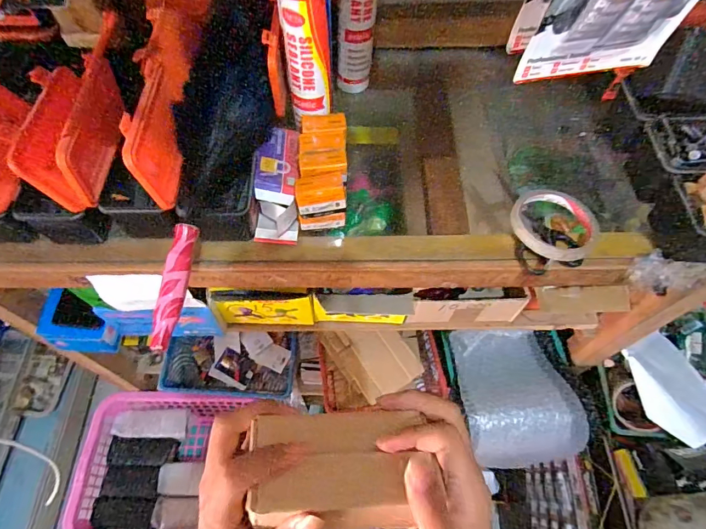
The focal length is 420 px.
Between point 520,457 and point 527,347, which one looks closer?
point 520,457

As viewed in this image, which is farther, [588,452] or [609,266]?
[588,452]

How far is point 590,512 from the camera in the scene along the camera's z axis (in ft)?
2.744

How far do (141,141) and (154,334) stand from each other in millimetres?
179

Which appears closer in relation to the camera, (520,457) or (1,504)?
(520,457)

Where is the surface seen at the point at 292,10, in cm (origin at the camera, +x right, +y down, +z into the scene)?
(-5.9, -23.6, 39.5)

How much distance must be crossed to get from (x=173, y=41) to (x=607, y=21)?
17.80 inches

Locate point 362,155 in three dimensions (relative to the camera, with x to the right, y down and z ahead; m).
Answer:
(0.015, -0.200, 0.781)

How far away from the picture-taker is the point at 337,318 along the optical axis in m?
0.697

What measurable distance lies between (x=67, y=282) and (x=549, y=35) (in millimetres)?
558

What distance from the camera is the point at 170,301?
1.229 feet

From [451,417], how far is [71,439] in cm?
146.7

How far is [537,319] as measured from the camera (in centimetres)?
72.4

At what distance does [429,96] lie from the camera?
687 mm

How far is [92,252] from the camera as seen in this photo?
0.511 metres

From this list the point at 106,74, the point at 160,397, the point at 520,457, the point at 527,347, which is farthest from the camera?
the point at 160,397

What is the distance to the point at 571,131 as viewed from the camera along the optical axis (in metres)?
0.587

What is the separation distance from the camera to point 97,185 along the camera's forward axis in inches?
16.67

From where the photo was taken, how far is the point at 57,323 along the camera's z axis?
0.635m

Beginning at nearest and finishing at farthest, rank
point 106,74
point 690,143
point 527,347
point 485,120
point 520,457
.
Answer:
point 106,74 < point 690,143 < point 485,120 < point 520,457 < point 527,347

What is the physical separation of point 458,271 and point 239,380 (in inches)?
23.47

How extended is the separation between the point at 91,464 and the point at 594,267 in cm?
102.7

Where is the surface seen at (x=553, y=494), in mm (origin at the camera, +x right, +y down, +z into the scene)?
(454, 530, 973)
